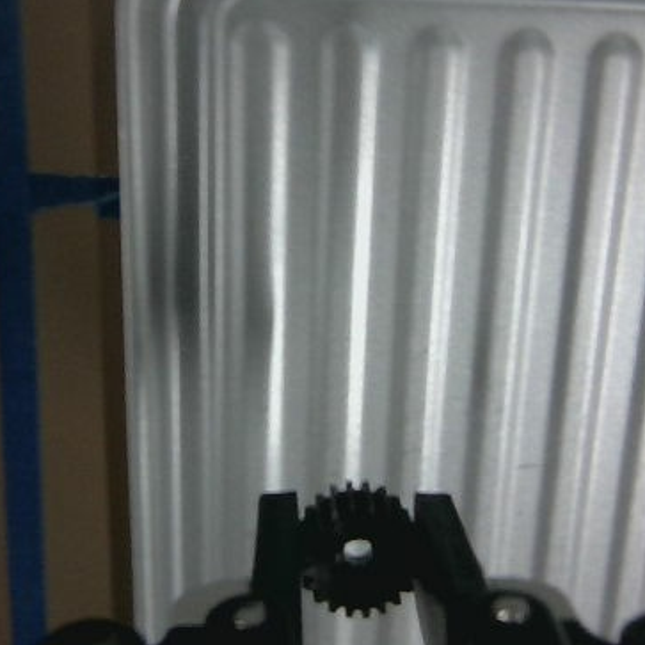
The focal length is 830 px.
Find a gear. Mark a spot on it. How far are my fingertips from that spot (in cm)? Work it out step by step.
Where the fingertips would meet: pixel (355, 546), depth ~ 16.0 cm
Gear: pixel (356, 528), depth ~ 15.0 cm
Forward = object depth - fingertip depth = 15.0 - 16.0 = -1.0 cm
Right of the fingertips ~ -0.1 cm
Down from the fingertips ~ -0.7 cm
Straight-line distance = sqrt(forward**2 + right**2 + down**2) = sqrt((-1.0)**2 + (-0.1)**2 + (-0.7)**2) = 1.2 cm
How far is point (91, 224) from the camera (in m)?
0.198
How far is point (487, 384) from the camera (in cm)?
20.6
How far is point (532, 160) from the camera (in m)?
0.193
